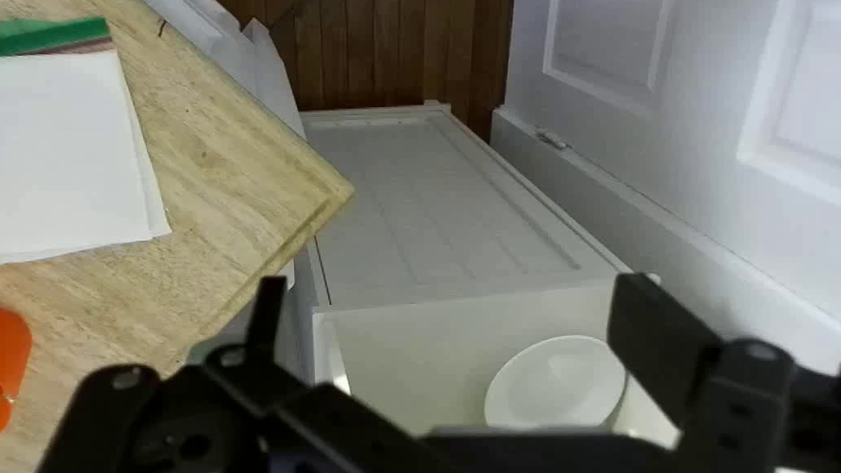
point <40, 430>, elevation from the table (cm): 0.0
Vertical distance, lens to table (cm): 44.2
